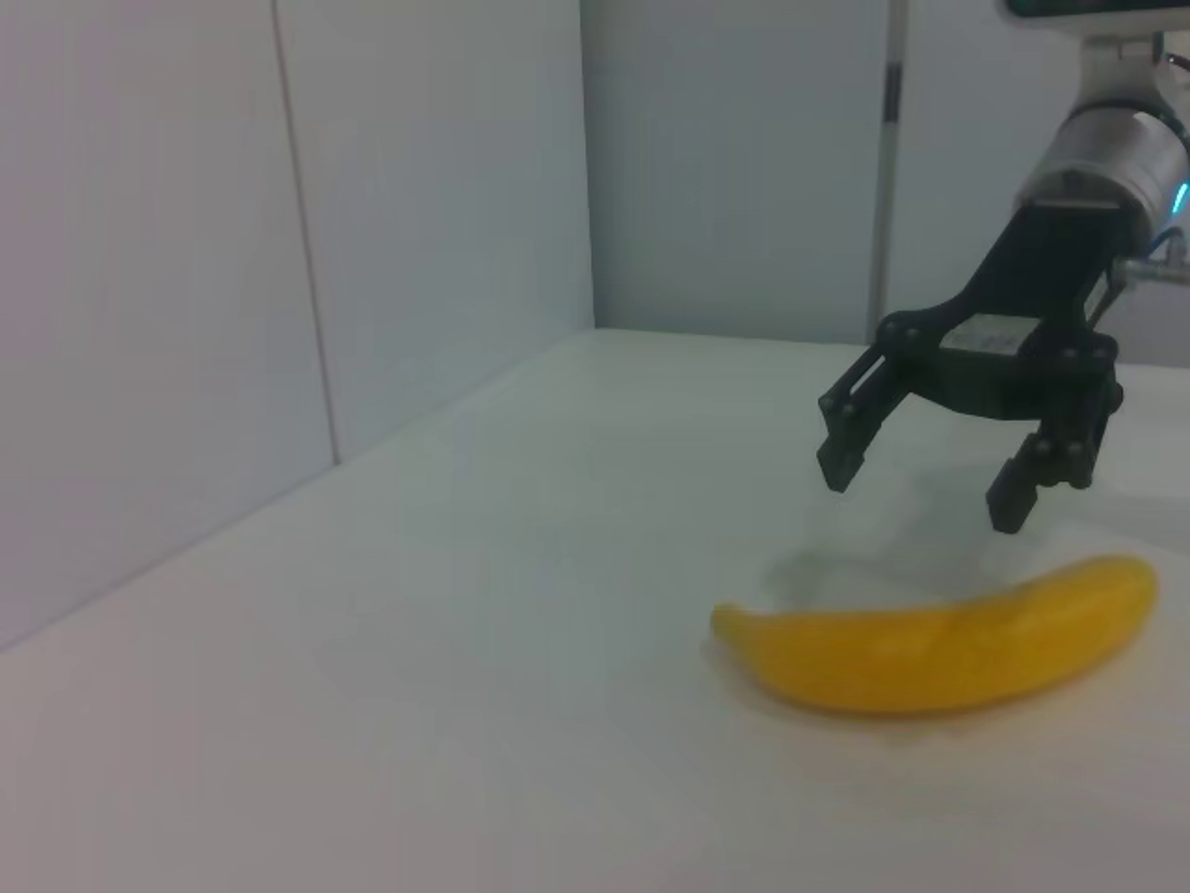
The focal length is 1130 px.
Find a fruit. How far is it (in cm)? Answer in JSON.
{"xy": [939, 642], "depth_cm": 39.9}
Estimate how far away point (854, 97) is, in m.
0.80
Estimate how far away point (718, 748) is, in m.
0.39
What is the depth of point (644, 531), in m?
0.56
